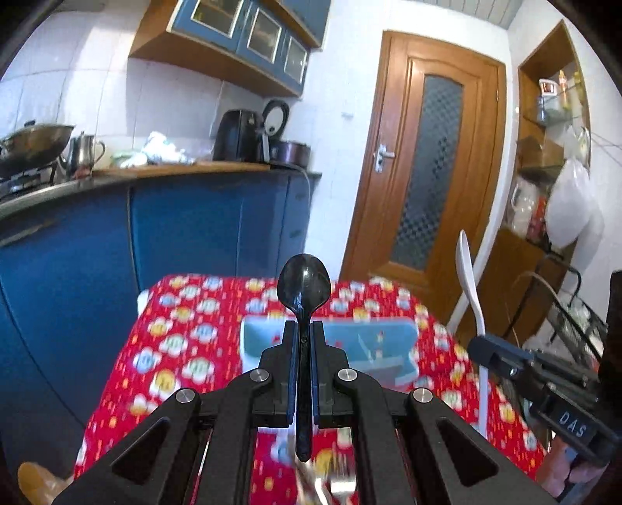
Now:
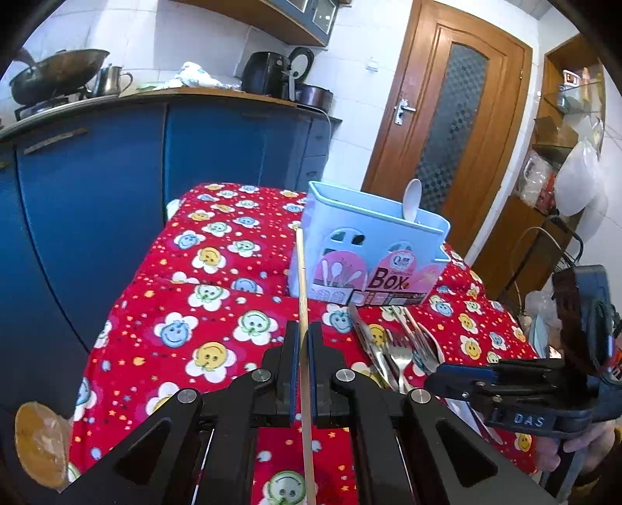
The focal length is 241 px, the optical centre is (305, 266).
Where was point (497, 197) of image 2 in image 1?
[486, 233]
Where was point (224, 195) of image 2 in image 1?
[187, 295]
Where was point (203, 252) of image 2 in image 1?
[160, 377]
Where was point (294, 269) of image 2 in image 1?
hidden
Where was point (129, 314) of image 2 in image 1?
[100, 439]
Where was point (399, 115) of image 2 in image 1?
[379, 162]
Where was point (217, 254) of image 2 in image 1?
[173, 378]
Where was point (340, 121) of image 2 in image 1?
[320, 175]
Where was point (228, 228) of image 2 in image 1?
[185, 343]
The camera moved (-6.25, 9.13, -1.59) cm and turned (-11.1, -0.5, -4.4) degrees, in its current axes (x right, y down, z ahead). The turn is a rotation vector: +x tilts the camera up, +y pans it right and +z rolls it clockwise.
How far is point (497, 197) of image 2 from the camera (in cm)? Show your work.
In image 1: (486, 233)
Lens distortion: too large to triangulate
Estimated depth: about 113.8 cm
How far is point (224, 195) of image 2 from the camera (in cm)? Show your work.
In image 1: (187, 295)
Lens distortion: too large to triangulate
Estimated depth: about 42.9 cm
